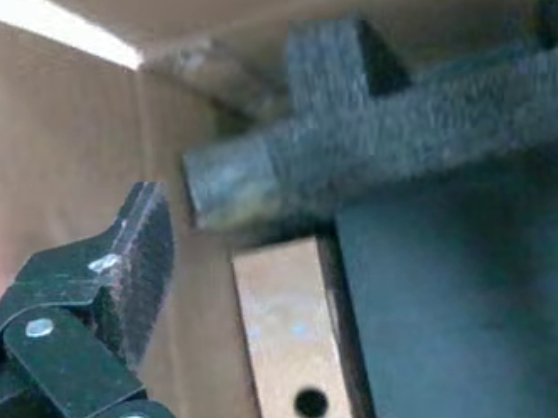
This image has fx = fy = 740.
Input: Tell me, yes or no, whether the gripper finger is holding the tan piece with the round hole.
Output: No, it isn't.
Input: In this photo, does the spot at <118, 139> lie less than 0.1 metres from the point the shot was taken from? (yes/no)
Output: no
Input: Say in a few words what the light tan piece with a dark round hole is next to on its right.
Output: a flat dark panel
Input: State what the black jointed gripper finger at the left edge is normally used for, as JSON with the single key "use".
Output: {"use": "gripping and holding objects"}
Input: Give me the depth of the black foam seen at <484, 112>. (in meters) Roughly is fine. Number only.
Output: 0.25
